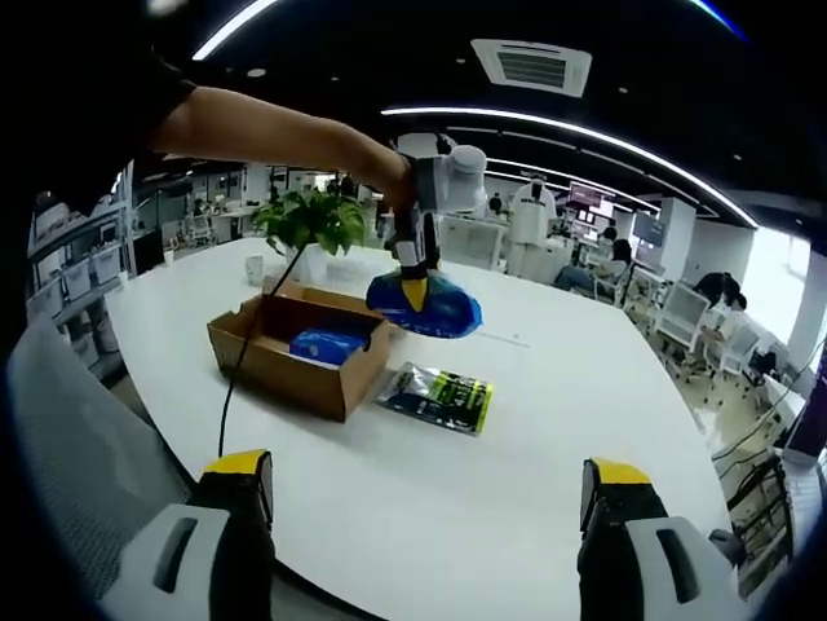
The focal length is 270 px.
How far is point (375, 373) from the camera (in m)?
0.42
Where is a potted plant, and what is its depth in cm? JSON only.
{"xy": [308, 223], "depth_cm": 68.5}
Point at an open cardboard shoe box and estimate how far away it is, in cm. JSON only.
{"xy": [291, 375], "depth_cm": 33.6}
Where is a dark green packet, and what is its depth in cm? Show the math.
Pixel: (437, 396)
Edges: (388, 382), (486, 410)
Size in pixels = √((486 − 388)² + (410 − 382)²) = 102 px
Real size ≈ 16.0 cm
Depth = focal length × real size ÷ size in pixels = 270 × 16.0 ÷ 102 = 42.4 cm
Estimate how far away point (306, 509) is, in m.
0.23
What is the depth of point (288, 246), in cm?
71.7
